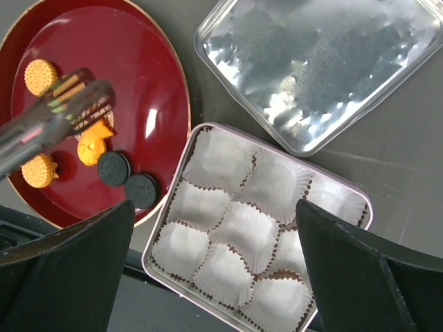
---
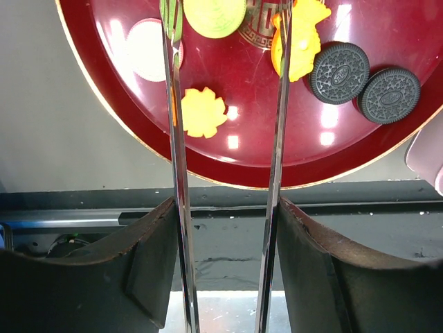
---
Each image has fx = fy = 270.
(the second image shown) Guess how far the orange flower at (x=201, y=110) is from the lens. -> Maybe 8.7 in.
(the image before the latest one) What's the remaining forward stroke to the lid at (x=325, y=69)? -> Around 6.8 in to go.
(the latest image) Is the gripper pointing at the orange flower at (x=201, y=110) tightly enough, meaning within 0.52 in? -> Nope.
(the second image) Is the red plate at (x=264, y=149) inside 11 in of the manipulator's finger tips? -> Yep.
